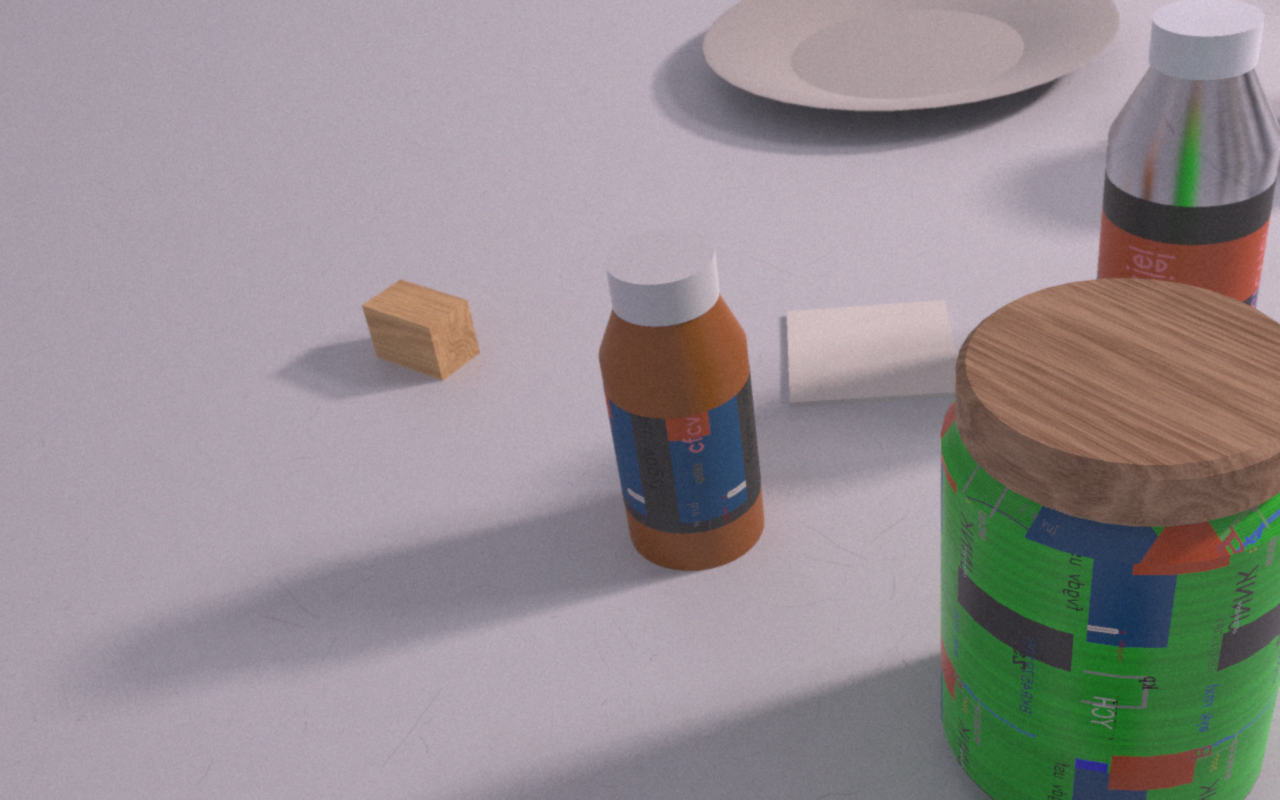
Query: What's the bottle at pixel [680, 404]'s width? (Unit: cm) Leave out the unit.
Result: 4.1
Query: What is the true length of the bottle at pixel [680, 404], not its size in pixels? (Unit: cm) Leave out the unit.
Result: 10.3
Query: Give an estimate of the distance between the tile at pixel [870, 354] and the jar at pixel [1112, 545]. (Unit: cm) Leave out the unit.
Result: 22.7
